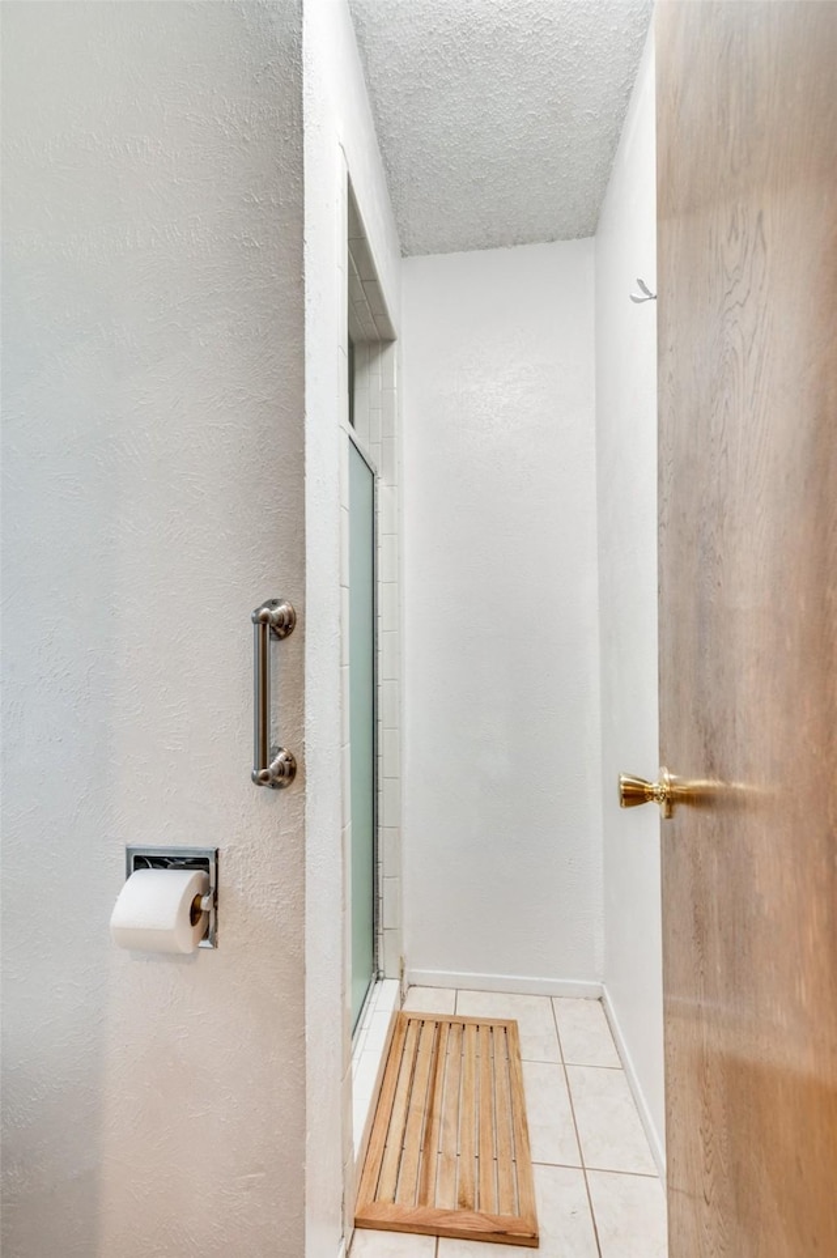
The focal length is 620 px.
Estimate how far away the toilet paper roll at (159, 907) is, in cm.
90.6
